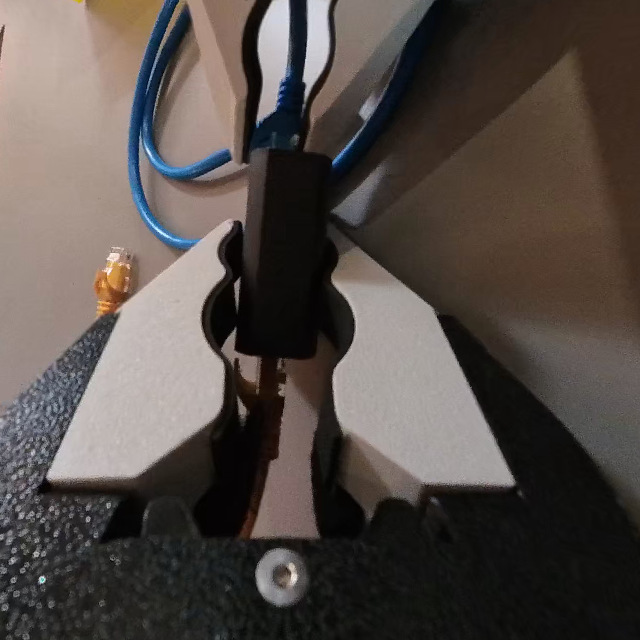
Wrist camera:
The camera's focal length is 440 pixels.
Q1. So which is further, the spot at pixel (x=152, y=510) or the small black rectangular plastic switch near (x=284, y=258)?
A1. The small black rectangular plastic switch near (x=284, y=258), it's more distant.

Q2. Work out which of the spot at pixel (x=490, y=235) and the spot at pixel (x=523, y=596) is closer to the camera.
A2. Going with the spot at pixel (x=523, y=596).

Q3. From the viewpoint of this shot, is the spot at pixel (x=564, y=119) under 20cm away? Reply YES or NO.
A3. YES

Q4. How far is the spot at pixel (x=621, y=282) from where the picture was taken?
A4. 10.5cm or so.

